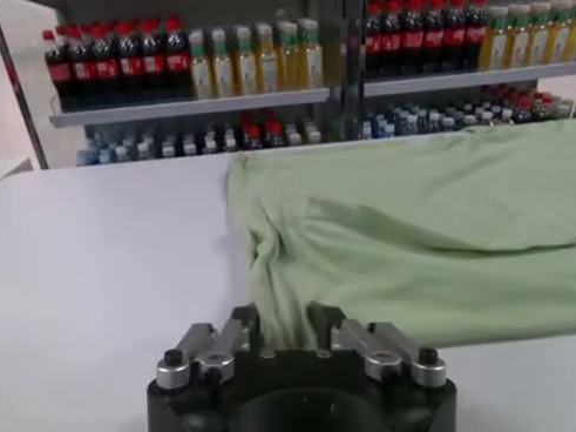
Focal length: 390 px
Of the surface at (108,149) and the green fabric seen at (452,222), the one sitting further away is the surface at (108,149).
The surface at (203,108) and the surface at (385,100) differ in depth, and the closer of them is the surface at (203,108).
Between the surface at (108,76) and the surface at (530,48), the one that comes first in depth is the surface at (108,76).
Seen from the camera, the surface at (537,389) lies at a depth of 18 cm.
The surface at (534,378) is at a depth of 19 cm.
